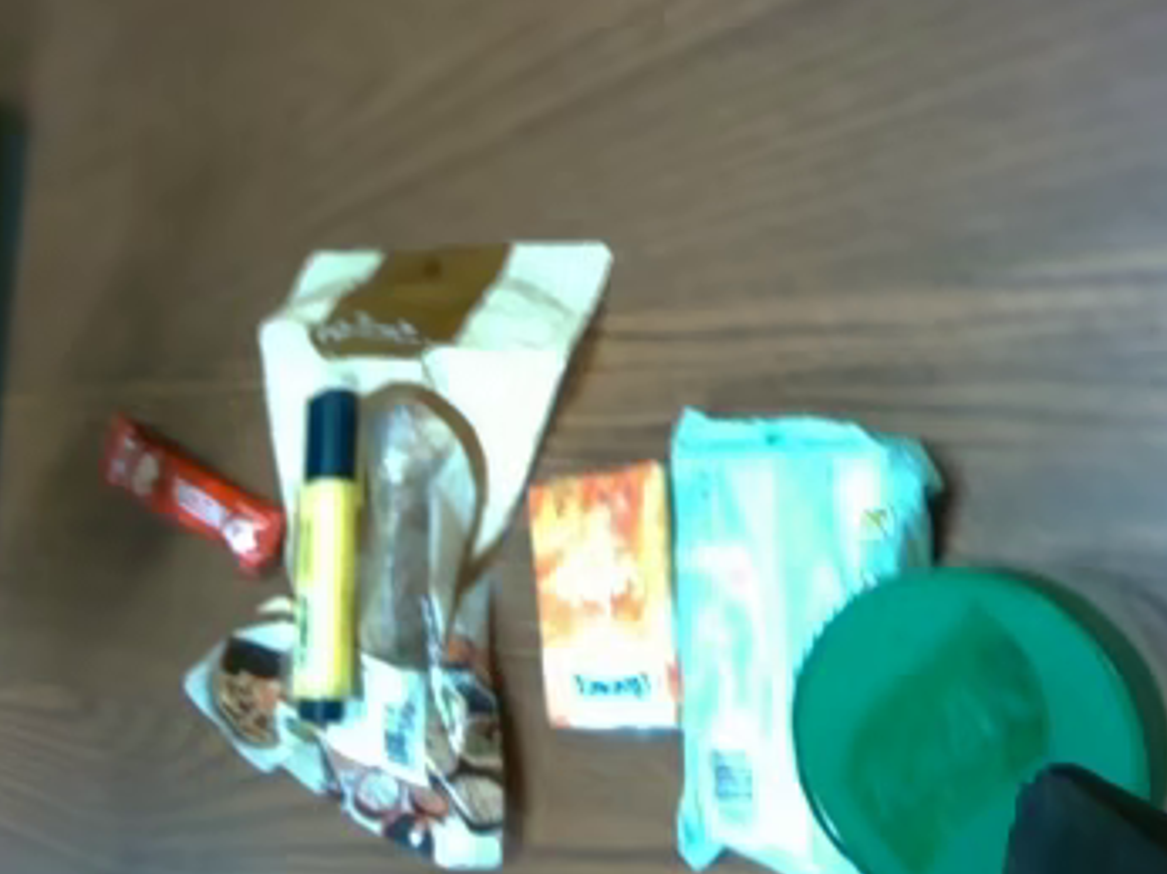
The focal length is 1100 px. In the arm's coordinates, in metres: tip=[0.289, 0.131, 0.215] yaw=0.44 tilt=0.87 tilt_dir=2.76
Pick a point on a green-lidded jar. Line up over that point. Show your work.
Green-lidded jar: at (986, 673)
Where the gripper would land: (977, 702)
Offset right in the picture ≈ 0.002 m
Offset up in the picture ≈ 0.006 m
Picture right, in the arm's axes = (cos(yaw), sin(yaw)) = (cos(0.44), sin(0.44)) = (0.905, 0.426)
Picture up, in the arm's axes = (-sin(yaw), cos(yaw)) = (-0.426, 0.905)
Move = offset right × picture right + offset up × picture up = 0.002 × (0.905, 0.426) + 0.006 × (-0.426, 0.905) = (-0.001, 0.006) m
Goal = tip + move = (0.289, 0.131) + (-0.001, 0.006) = (0.288, 0.137) m
Length of the move = √((-0.001)² + 0.006²) = 0.006 m
Lined up before moving (within 0.02 m)? 0.006 < 0.02, so yes
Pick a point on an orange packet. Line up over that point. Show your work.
Orange packet: at (605, 585)
Where the gripper would land: (977, 702)
Offset right in the picture ≈ -0.123 m
Offset up in the picture ≈ 0.023 m
Picture right, in the arm's axes = (cos(yaw), sin(yaw)) = (cos(0.44), sin(0.44)) = (0.905, 0.426)
Picture up, in the arm's axes = (-sin(yaw), cos(yaw)) = (-0.426, 0.905)
Move = offset right × picture right + offset up × picture up = -0.123 × (0.905, 0.426) + 0.023 × (-0.426, 0.905) = (-0.121, -0.032) m
Goal = tip + move = (0.289, 0.131) + (-0.121, -0.032) = (0.168, 0.099) m
Length of the move = √((-0.121)² + (-0.032)²) = 0.125 m
Lined up before moving (within 0.02 m)? 0.125 ≥ 0.02, so no
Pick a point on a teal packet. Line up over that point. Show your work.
Teal packet: at (807, 490)
Where the gripper would land: (977, 702)
Offset right in the picture ≈ -0.054 m
Offset up in the picture ≈ 0.047 m
Picture right, in the arm's axes = (cos(yaw), sin(yaw)) = (cos(0.44), sin(0.44)) = (0.905, 0.426)
Picture up, in the arm's axes = (-sin(yaw), cos(yaw)) = (-0.426, 0.905)
Move = offset right × picture right + offset up × picture up = -0.054 × (0.905, 0.426) + 0.047 × (-0.426, 0.905) = (-0.069, 0.020) m
Goal = tip + move = (0.289, 0.131) + (-0.069, 0.020) = (0.220, 0.151) m
Length of the move = √((-0.069)² + 0.020²) = 0.072 m
Lined up before moving (within 0.02 m)? 0.072 ≥ 0.02, so no
